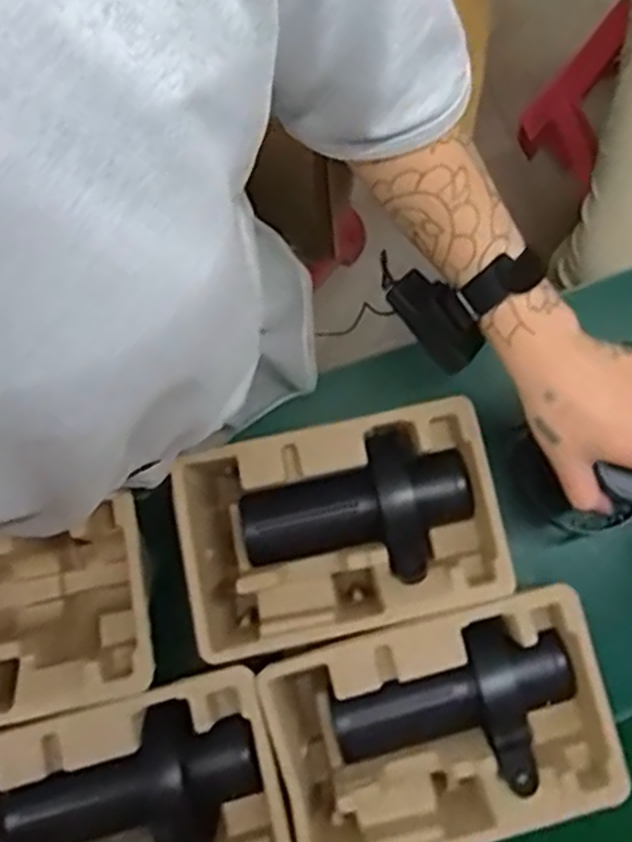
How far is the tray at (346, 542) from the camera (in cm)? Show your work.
Edges: (182, 569), (496, 496)
Actual size ≈ 25.3 cm
Apparent size = √((496 - 182)² + (569 - 496)²) = 322 px
Focal length ≈ 760 px
Depth = focal length × actual size / apparent size = 760 × 25.3 / 322 = 59.7 cm
